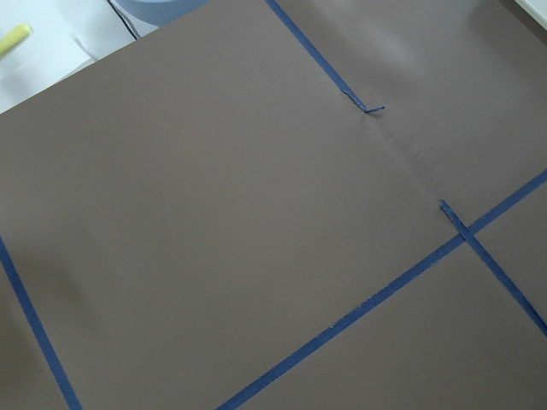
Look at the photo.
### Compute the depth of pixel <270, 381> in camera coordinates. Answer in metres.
0.366

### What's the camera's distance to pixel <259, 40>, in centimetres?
47.6

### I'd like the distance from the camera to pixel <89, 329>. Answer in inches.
15.0

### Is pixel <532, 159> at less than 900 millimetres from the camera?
Yes

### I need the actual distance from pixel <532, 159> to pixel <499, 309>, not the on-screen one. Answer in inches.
6.6

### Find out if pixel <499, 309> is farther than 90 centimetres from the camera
No

